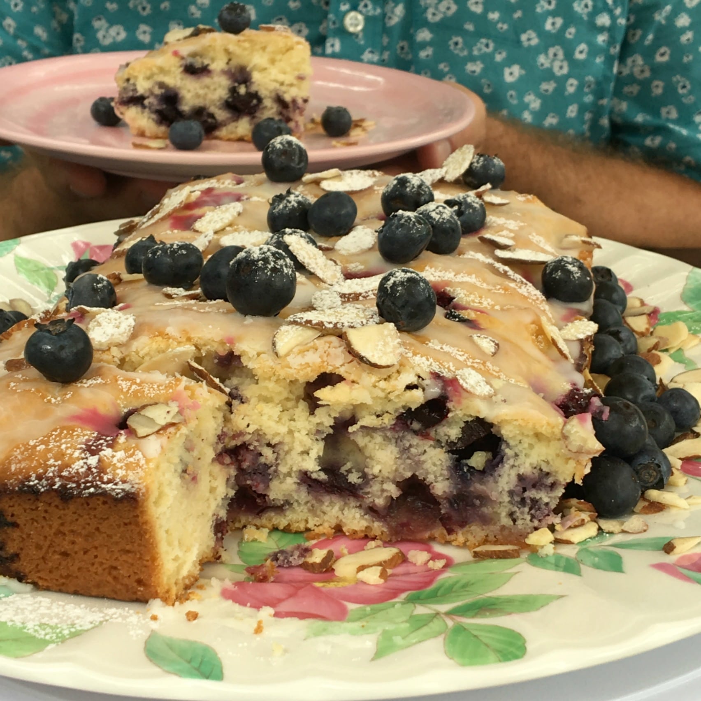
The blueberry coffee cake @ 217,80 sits 455 mm from the camera.
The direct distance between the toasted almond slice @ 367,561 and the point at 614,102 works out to 325 mm.
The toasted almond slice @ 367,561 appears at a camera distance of 260 mm.
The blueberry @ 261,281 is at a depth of 265 mm.
